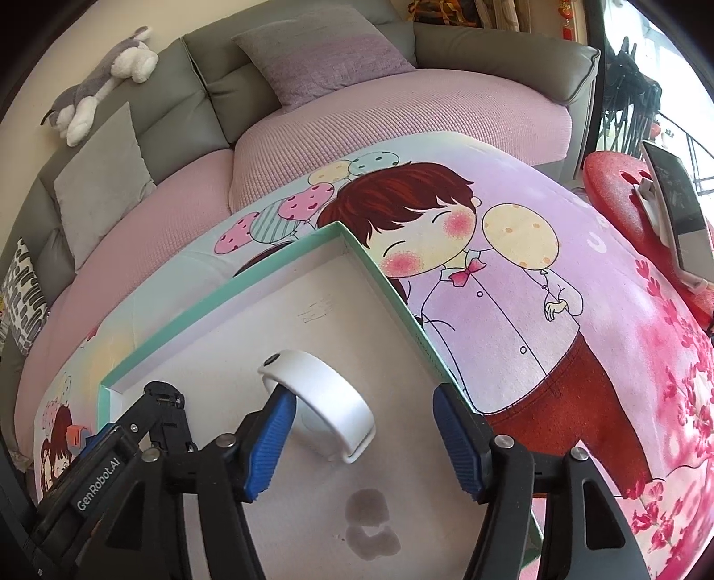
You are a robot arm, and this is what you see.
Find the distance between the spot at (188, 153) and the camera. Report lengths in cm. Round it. 61 cm
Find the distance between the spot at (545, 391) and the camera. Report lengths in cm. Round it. 12 cm
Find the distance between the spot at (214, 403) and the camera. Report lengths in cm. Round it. 17 cm
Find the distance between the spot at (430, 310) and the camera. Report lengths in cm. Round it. 16 cm
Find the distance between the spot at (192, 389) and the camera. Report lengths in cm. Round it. 18 cm
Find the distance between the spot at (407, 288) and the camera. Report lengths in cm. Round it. 18 cm
